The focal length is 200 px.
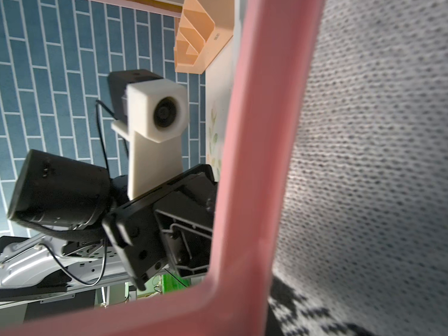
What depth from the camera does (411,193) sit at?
0.212 feet

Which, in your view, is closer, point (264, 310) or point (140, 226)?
point (264, 310)

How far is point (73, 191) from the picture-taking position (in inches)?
6.42

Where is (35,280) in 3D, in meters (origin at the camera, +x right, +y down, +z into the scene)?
(-0.313, 0.175, 0.330)

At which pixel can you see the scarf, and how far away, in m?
[401, 144], 0.063 m

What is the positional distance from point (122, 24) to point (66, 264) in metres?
0.638

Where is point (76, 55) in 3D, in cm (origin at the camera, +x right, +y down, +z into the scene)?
(-43.9, -31.2, 61.0)

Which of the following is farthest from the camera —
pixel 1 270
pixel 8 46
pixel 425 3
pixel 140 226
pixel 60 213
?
pixel 8 46

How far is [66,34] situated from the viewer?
59.4 centimetres

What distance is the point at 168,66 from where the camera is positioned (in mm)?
693

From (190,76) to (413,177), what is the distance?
0.746 m

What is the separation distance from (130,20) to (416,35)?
30.64 inches

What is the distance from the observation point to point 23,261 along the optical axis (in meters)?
0.302

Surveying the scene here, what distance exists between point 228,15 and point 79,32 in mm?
496

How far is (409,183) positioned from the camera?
64mm

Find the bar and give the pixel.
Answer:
[263, 144]

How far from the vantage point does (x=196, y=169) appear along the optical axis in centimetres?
19.3

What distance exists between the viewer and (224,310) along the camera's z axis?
61 millimetres

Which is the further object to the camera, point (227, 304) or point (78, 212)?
point (78, 212)
